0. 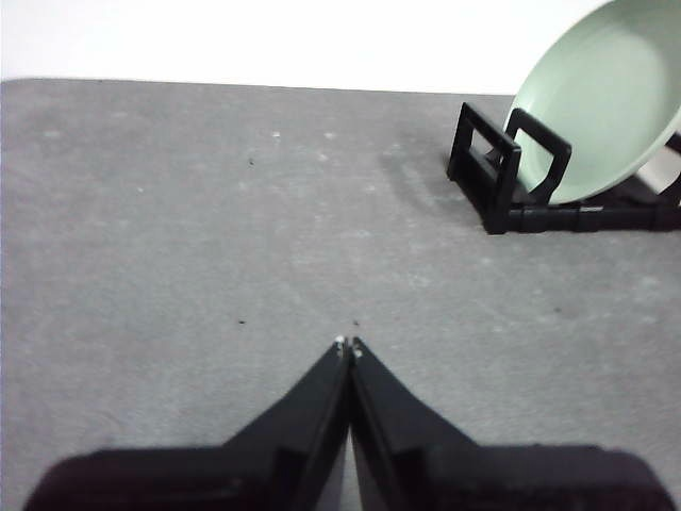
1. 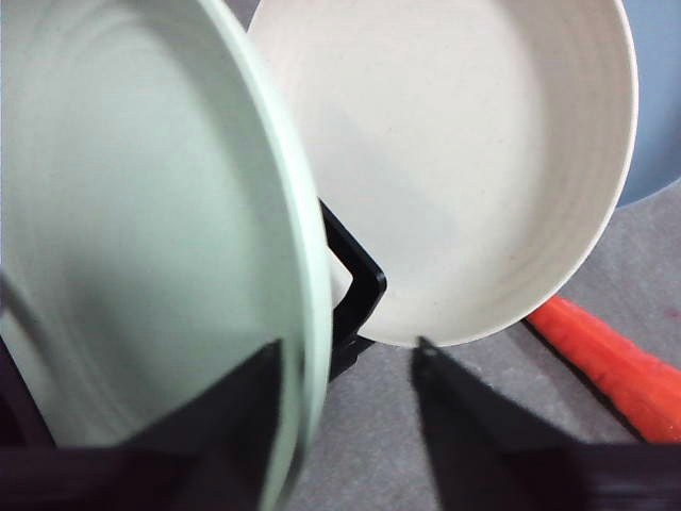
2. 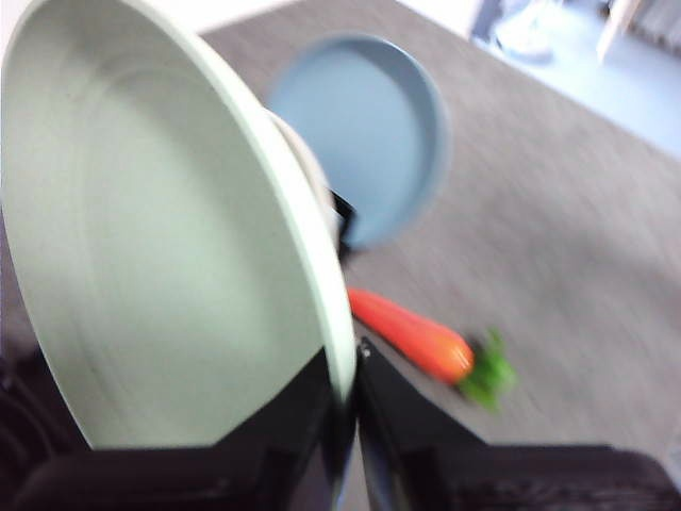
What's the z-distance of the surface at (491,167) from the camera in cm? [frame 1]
21.7 cm
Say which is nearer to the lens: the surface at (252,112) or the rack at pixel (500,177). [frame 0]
The rack at pixel (500,177)
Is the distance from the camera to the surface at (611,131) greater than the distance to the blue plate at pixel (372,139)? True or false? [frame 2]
True
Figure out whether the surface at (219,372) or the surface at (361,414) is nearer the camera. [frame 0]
The surface at (361,414)
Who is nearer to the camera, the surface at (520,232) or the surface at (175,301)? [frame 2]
The surface at (175,301)
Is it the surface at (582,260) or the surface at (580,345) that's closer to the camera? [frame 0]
The surface at (580,345)
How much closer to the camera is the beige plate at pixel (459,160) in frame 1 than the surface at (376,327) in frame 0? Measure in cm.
8.3 cm
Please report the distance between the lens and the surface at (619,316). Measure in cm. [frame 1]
32.8 cm
